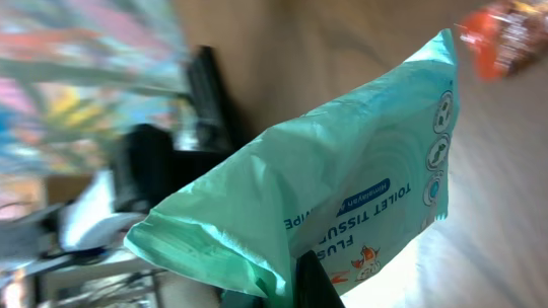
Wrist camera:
[request] In terms of distance to the camera, which is greater: the point at (x=388, y=142) or the point at (x=194, y=99)?
[reply] point at (x=194, y=99)
[request] What's the camera depth reading for the point at (x=293, y=0) in inches? Digits only.
[reply] 15.3
[request] The point at (x=155, y=81): more than 70 inches from the lens or not?
[reply] No.
[request] How far does the point at (x=388, y=142) sit from the point at (x=202, y=120) in inches? Digits only.
[reply] 15.9
[request] Compute the depth of the point at (x=532, y=75) in camera coordinates. Measure in inches. Digits only.
[reply] 8.8
[request] Quick check: how far is the point at (x=155, y=81) from the point at (x=269, y=112) in inches? Digits only.
[reply] 31.9
[request] dist the point at (x=194, y=99) to the point at (x=532, y=75) in inches? Digits only.
[reply] 16.0
